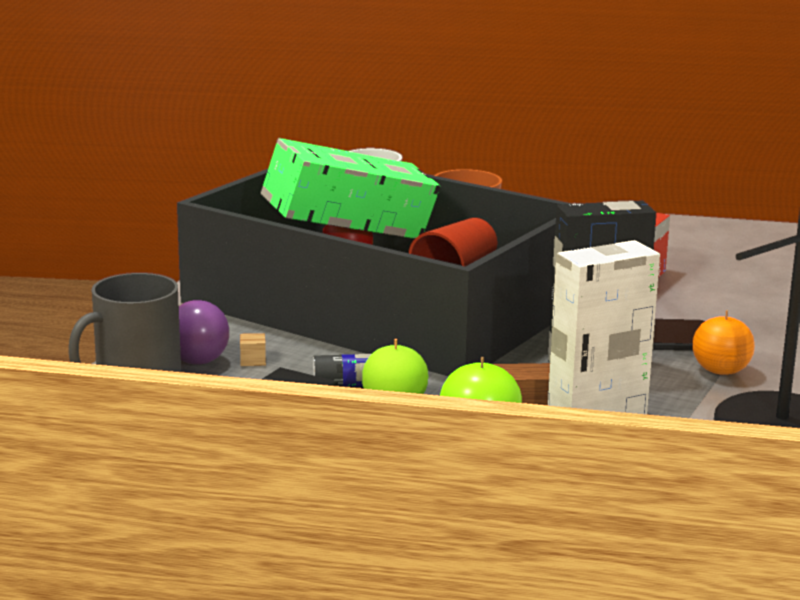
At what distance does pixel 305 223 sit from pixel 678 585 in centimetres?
96.9

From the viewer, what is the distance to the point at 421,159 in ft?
13.82

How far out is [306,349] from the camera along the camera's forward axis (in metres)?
1.68

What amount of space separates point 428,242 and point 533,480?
2.223 feet

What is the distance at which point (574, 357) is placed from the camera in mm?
1470

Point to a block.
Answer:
(252, 349)

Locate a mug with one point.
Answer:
(133,323)

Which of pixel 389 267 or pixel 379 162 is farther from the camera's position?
pixel 379 162

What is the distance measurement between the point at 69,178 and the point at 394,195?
2694 mm

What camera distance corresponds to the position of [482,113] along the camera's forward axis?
4154 mm

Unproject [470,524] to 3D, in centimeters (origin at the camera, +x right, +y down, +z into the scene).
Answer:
(5.0, 15.8, 111.1)

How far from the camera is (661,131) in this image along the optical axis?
4133 millimetres

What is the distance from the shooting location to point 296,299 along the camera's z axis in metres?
1.71

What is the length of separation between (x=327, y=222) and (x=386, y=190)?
0.08 meters

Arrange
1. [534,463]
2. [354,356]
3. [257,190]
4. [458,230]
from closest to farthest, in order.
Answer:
1. [534,463]
2. [354,356]
3. [458,230]
4. [257,190]

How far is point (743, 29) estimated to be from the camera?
402.0cm

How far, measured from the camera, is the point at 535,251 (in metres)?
1.69

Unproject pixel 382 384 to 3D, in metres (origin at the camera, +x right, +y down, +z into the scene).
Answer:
(-0.017, 0.081, 1.517)

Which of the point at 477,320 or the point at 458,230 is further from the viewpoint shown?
the point at 458,230
